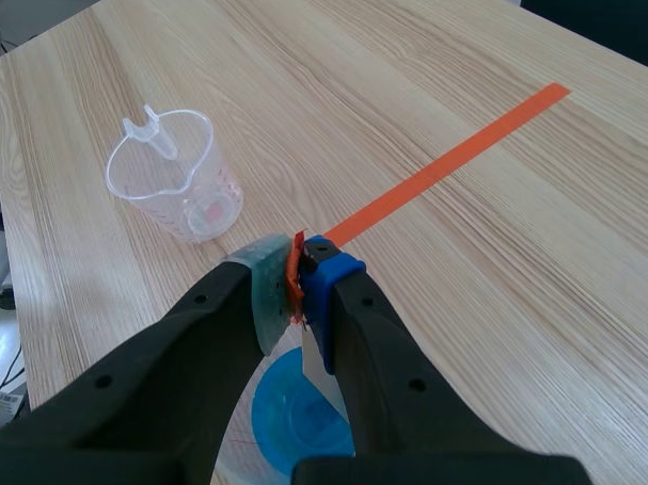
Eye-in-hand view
I'd like the distance from the camera to the point located at <288, 417>.
about 0.269 m
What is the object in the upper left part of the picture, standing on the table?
It is a clear plastic measuring cup.
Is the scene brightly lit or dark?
Brightly lit
Which is closer to where the photo was taken from, pixel <438, 27> or pixel <570, 269>?
pixel <570, 269>
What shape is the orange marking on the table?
It is a long, straight, narrow strip.
Quick one: pixel <139, 293> or pixel <647, 298>, which is farther out from the camera?
pixel <139, 293>
